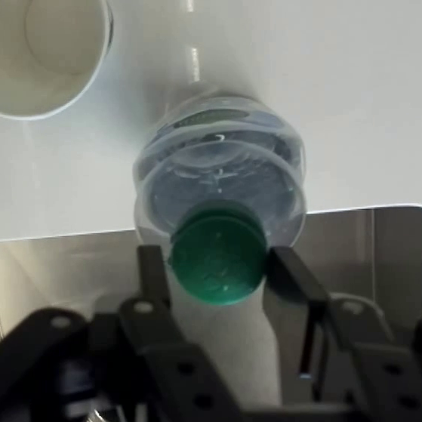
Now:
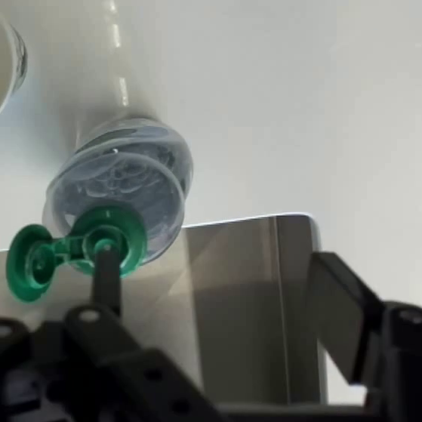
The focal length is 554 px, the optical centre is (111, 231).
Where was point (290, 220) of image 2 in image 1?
[402, 212]
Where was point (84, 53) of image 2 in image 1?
[176, 20]
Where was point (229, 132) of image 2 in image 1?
[338, 111]
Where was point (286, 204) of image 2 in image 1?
[400, 195]
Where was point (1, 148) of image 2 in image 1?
[81, 125]
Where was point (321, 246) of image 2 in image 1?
out of view
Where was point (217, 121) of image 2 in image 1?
[325, 98]
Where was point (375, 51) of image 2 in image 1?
out of view
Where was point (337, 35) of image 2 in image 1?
out of view
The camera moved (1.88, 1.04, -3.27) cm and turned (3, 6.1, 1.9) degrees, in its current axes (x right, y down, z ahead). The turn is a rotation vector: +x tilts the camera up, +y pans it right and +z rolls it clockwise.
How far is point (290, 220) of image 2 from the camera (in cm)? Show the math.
Same point in image 1: (402, 212)
Lens distortion: small
With the camera's turn undone = (402, 212) rotated by (-3, -6.1, -1.9) degrees = (330, 233)
Parallax in x = 330 - 290 = 40 px
Pixels from centre = 330 - 111 = 219 px
Depth = (focal length * move right - pixels from centre * move ahead) / parallax = (554 * 1.88 - 219 * (-3.27)) / 40 = (1041.52 - (-716.13)) / 40 = 1757.65 / 40 = 43.9 cm
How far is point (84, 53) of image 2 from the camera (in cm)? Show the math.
Same point in image 1: (176, 20)
Lens distortion: small
With the camera's turn undone = (176, 20) rotated by (-3, -6.1, -1.9) degrees = (110, 53)
Parallax in x = 110 - 84 = 26 px
Pixels from centre = 110 - 111 = -1 px
Depth = (focal length * move right - pixels from centre * move ahead) / parallax = (554 * 1.88 - (-1) * (-3.27)) / 26 = (1041.52 - 3.27) / 26 = 1038.25 / 26 = 39.9 cm
